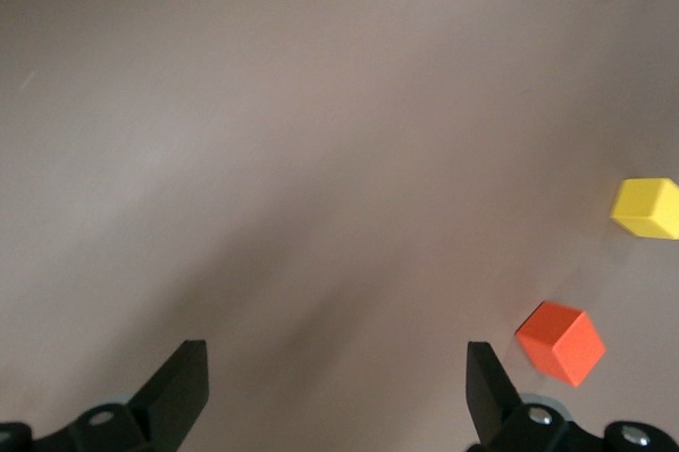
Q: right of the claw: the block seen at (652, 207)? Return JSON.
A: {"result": true}
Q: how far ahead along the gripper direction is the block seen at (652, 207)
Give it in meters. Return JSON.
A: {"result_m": 0.287}
